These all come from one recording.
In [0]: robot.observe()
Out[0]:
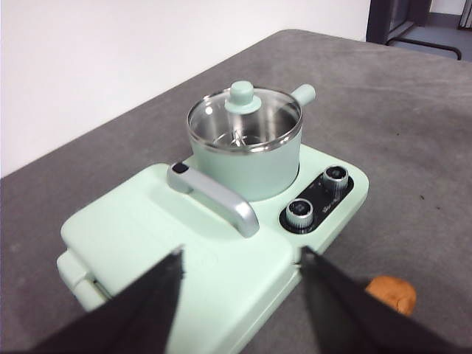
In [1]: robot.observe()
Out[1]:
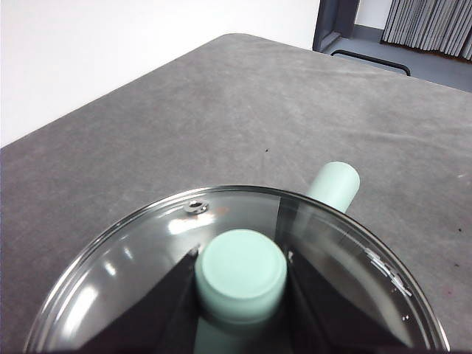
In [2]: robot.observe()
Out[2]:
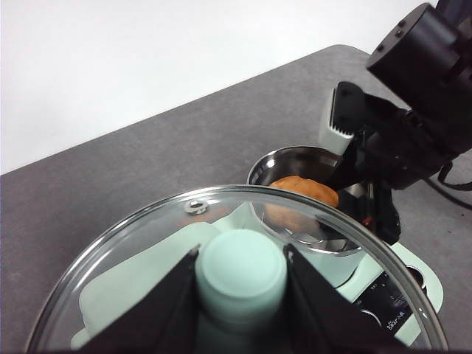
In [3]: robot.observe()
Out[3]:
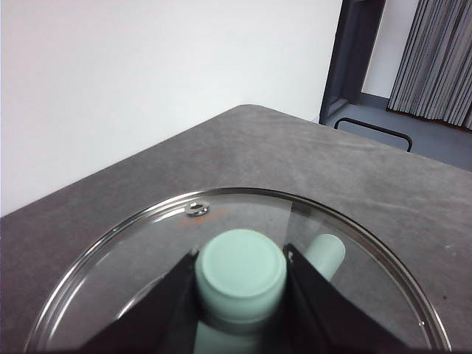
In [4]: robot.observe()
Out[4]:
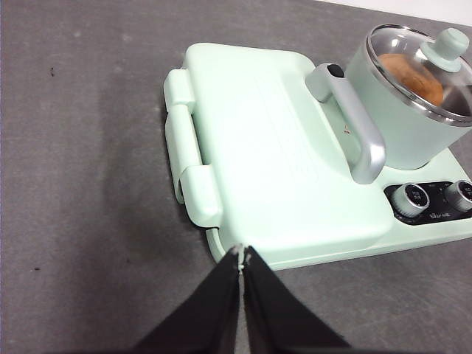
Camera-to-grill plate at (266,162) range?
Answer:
0.305 meters
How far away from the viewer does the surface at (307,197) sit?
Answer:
0.294 meters
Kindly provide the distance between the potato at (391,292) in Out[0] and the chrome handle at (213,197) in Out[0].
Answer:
0.225 meters
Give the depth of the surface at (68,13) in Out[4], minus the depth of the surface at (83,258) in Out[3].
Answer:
0.319 meters
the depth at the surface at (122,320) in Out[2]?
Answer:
0.077 meters
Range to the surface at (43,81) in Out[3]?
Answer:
0.450 meters
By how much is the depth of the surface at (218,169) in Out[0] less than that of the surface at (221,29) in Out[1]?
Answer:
0.340 meters
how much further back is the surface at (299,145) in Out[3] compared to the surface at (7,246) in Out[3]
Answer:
0.294 meters
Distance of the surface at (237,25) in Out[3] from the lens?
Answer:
0.756 meters
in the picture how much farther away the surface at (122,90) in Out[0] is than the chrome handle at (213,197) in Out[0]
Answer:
0.389 meters
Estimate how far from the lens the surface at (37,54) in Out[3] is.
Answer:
0.431 meters
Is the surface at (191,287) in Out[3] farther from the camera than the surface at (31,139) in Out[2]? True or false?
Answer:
false
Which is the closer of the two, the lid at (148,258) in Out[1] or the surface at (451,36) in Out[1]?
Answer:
the lid at (148,258) in Out[1]
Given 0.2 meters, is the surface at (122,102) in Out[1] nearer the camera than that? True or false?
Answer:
false
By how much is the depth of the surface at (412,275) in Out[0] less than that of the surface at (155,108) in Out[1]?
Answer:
0.109 meters
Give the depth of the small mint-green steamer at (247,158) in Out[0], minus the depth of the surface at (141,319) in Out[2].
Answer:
0.330 meters
